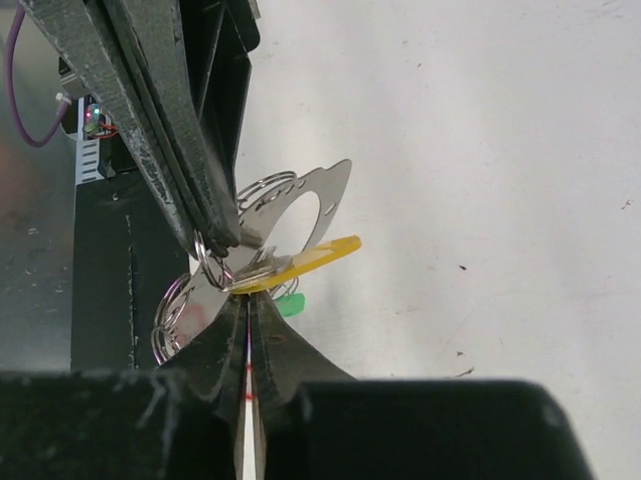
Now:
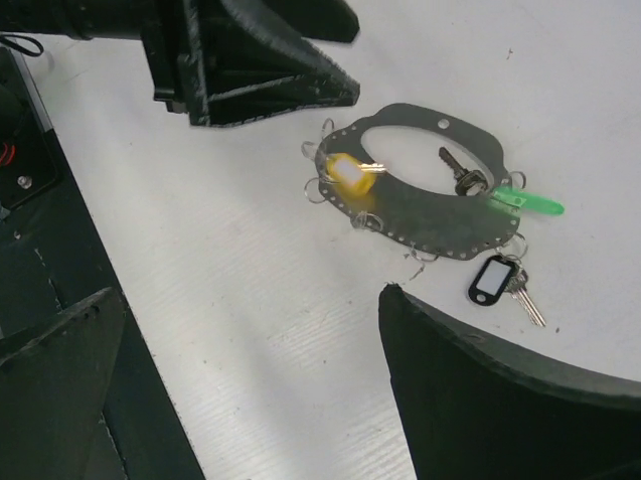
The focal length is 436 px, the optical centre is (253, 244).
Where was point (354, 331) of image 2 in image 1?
hidden
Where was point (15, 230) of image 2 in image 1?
[115, 192]
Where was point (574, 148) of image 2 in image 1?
out of view
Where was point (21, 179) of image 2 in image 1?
[134, 151]
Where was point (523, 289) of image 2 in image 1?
hidden
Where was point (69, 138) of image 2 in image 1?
hidden
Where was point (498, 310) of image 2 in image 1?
hidden
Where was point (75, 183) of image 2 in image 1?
hidden
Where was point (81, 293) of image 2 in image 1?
[152, 269]
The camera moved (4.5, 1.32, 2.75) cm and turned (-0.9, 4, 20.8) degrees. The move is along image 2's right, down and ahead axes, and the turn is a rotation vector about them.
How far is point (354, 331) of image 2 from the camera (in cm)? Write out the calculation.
In image 1: hidden, so can't triangulate
Depth: about 34.8 cm
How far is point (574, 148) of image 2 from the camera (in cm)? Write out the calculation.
In image 1: out of view, so can't triangulate
Depth: about 34.7 cm
